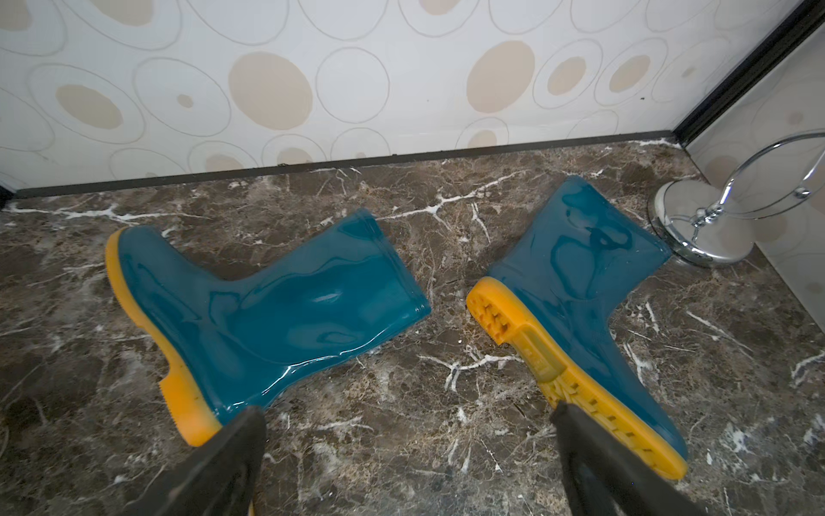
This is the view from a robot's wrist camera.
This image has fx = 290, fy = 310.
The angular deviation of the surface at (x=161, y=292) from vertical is 59 degrees.
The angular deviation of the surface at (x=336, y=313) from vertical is 77 degrees.
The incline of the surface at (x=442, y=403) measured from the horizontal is 0 degrees.
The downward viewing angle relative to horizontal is 63 degrees.
